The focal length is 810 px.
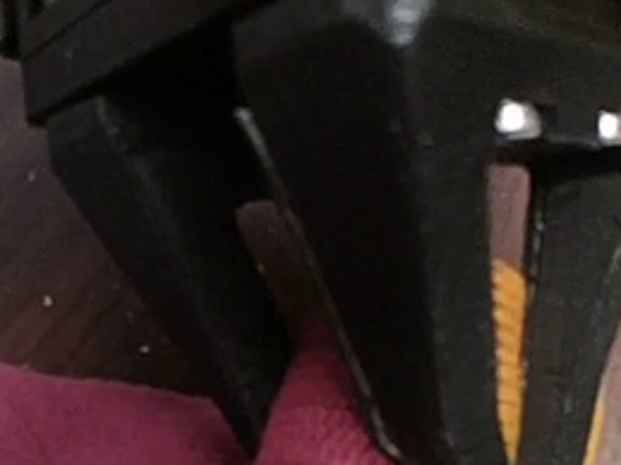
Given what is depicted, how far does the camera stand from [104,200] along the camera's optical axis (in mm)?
101

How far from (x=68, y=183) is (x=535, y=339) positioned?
0.06 metres

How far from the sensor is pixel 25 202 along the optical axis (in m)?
0.17

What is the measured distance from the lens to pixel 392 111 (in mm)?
63

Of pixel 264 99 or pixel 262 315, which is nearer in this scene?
pixel 264 99

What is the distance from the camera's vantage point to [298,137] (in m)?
0.07

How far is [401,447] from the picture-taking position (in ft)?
0.27

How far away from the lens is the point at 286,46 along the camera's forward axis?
67 mm

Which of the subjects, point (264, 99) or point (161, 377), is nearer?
point (264, 99)

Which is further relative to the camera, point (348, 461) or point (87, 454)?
point (87, 454)

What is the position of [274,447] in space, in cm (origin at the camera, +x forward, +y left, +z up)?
(8.9, 0.4, -2.4)

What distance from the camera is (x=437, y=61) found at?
63 mm

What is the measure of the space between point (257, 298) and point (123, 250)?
0.061ft

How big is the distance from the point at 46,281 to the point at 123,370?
0.03 m

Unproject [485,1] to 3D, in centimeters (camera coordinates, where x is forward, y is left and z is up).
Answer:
(6.6, -1.4, 2.0)

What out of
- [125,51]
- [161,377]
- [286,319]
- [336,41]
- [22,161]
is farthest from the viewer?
[22,161]

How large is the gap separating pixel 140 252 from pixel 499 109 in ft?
0.17

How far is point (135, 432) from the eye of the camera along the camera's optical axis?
12.2 cm

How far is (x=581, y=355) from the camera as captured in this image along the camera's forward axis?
3.68 inches

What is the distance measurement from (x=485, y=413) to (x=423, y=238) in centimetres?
2.2

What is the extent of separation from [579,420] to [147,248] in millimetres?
58

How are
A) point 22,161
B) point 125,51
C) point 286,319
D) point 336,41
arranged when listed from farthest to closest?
point 22,161
point 286,319
point 125,51
point 336,41

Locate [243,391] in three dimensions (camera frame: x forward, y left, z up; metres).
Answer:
(0.101, 0.009, -0.020)
